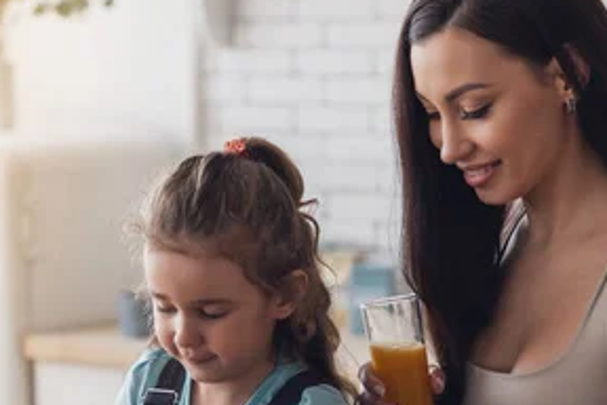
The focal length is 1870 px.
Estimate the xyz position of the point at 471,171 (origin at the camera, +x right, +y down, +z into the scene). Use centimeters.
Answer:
(21, -4, 234)

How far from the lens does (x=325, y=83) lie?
4.65 meters

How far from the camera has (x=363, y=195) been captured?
4604 mm

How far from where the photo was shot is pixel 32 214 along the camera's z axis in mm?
4436

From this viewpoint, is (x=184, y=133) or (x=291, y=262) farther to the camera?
(x=184, y=133)

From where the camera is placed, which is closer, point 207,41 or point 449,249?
point 449,249

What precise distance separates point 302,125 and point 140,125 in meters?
0.49

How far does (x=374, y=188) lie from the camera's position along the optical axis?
15.0 feet

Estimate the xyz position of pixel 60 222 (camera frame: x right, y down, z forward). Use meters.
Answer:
(-0.59, 0.05, 4.51)

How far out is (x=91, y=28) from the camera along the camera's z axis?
501 cm

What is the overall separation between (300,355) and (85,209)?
222 centimetres

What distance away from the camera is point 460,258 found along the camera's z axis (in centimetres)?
250

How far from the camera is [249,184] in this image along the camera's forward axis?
2.37 meters

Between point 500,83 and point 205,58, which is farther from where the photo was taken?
point 205,58

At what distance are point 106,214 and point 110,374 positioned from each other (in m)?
0.51

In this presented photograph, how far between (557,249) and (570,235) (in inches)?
1.2

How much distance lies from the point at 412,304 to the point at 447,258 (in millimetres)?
137

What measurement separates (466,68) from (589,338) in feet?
1.19

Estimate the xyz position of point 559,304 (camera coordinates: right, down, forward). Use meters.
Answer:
(0.33, 0.13, 2.37)

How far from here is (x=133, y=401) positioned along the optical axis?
250cm

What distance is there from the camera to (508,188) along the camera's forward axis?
7.68 ft
